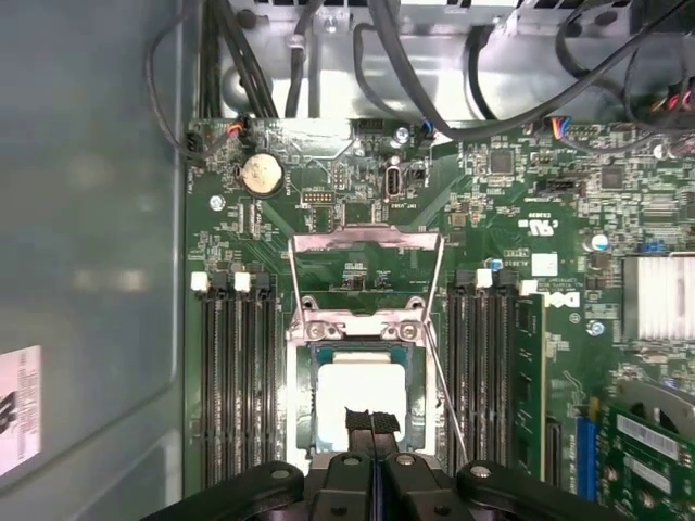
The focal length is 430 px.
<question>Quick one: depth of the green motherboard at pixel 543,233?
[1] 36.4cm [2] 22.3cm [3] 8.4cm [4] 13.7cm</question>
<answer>2</answer>
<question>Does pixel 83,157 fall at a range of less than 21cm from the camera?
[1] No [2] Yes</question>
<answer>2</answer>
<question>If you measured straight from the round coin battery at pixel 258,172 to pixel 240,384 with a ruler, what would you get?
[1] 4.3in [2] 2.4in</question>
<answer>1</answer>
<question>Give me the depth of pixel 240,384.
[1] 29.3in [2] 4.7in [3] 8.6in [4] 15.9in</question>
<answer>3</answer>
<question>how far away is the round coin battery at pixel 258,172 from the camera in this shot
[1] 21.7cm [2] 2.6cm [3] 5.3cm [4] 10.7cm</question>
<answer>1</answer>
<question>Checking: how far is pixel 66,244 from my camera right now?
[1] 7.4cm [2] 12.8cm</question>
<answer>2</answer>
